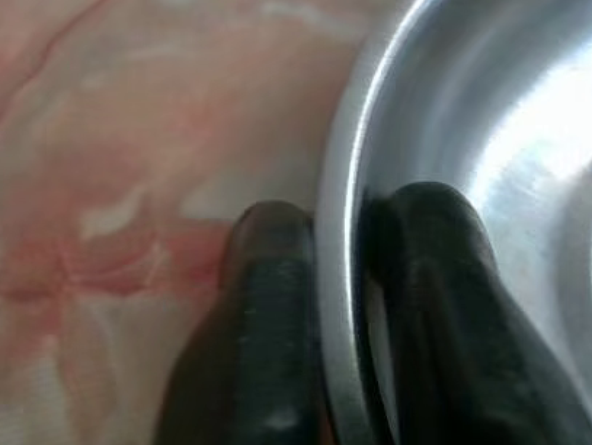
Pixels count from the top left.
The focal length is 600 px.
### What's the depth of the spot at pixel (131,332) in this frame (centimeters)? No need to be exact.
Around 12 centimeters

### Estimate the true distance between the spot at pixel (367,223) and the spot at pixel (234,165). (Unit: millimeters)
Around 44 millimeters

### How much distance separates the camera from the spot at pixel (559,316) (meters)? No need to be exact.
Around 0.11 meters

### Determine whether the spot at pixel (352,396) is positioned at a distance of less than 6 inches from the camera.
Yes

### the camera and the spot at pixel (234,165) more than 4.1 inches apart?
Yes

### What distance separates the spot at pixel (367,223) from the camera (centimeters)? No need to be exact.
Around 10 centimeters

